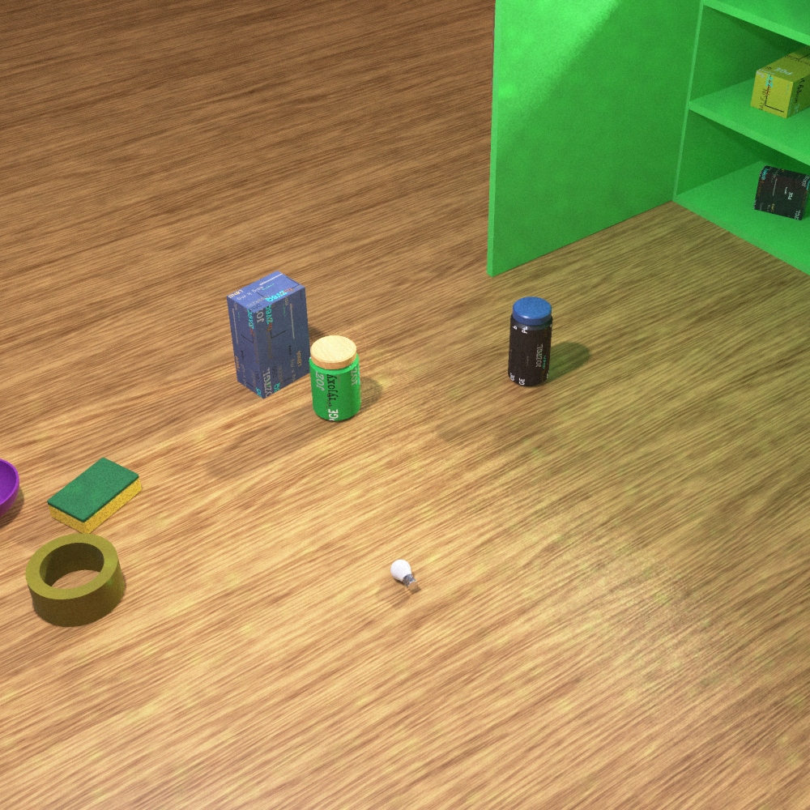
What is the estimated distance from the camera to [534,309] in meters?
1.70

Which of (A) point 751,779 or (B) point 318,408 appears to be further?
(B) point 318,408

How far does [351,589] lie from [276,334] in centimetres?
42.7

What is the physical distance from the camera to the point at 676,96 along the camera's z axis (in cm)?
204.2

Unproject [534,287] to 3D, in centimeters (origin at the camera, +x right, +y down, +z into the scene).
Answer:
(21.3, -19.3, 196.6)

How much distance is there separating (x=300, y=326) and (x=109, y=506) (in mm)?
384

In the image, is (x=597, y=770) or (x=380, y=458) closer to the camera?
(x=597, y=770)

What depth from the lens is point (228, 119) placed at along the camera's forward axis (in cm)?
248.1

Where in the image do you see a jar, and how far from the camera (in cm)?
(334, 377), 164.9 cm

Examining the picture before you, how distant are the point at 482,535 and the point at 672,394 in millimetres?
407

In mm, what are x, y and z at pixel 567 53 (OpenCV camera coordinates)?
(249, -540, 1830)

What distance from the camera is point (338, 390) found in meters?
1.66

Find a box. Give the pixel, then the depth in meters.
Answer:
(270, 333), 1.692 meters

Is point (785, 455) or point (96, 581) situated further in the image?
point (785, 455)

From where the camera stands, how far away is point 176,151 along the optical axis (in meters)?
2.37

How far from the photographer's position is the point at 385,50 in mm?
2753

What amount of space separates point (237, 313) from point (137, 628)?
48.6 centimetres

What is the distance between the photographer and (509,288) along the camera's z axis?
196.5cm

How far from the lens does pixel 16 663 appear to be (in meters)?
1.37
